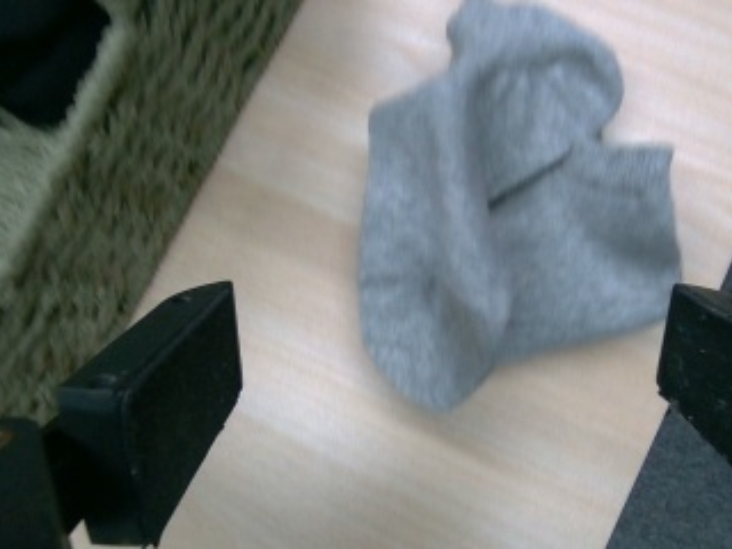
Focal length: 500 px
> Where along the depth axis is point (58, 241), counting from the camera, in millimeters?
Roughly 137 millimeters from the viewpoint.
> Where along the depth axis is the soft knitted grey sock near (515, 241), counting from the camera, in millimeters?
Roughly 171 millimeters from the viewpoint.
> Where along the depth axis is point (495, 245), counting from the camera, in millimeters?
Roughly 166 millimeters from the viewpoint.
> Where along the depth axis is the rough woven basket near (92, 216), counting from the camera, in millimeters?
Roughly 145 millimeters from the viewpoint.
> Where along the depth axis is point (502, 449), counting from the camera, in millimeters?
Roughly 176 millimeters from the viewpoint.
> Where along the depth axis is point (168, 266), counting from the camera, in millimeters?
Roughly 196 millimeters from the viewpoint.
